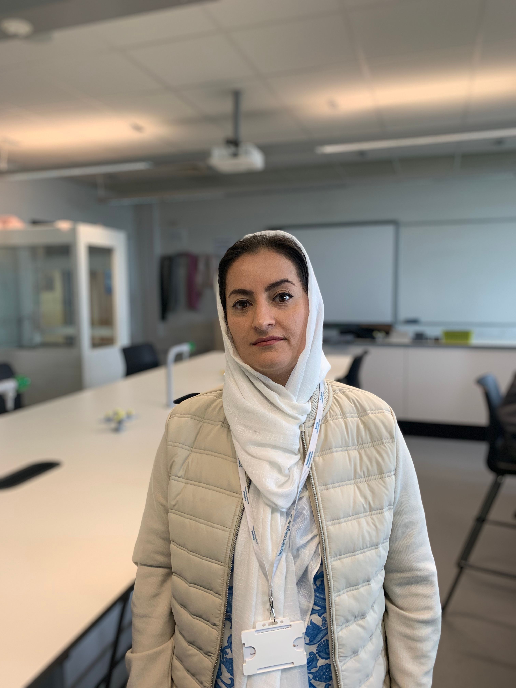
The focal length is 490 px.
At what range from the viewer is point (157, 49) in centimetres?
336

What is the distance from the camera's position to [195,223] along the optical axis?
808cm

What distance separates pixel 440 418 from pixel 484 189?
3.28 m

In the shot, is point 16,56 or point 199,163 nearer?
point 16,56

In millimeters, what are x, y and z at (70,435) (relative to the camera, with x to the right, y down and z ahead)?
(-901, 439, 2367)

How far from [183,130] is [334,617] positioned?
5140mm

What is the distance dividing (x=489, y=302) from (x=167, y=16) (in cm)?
525

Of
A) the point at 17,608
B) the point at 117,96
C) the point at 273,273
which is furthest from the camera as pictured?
the point at 117,96

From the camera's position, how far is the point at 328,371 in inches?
38.8

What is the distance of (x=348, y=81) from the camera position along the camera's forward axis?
12.8 ft

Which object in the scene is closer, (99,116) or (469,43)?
(469,43)

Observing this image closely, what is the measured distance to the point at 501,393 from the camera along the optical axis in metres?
3.64

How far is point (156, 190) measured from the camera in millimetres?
7875

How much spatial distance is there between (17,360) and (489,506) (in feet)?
16.8

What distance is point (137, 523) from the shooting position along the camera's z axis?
1470 millimetres

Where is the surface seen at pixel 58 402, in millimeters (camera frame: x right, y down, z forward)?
(-1244, 363, 3080)

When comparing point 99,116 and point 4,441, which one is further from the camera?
point 99,116

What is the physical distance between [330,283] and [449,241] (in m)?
1.71

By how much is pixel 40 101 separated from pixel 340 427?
452 cm

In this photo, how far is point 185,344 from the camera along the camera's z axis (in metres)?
2.85

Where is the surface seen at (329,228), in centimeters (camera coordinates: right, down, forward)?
(104, -170, 725)

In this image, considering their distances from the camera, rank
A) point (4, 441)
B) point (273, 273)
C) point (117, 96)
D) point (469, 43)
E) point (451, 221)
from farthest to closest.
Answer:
point (451, 221) > point (117, 96) > point (469, 43) > point (4, 441) > point (273, 273)

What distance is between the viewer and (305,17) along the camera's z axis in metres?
2.95
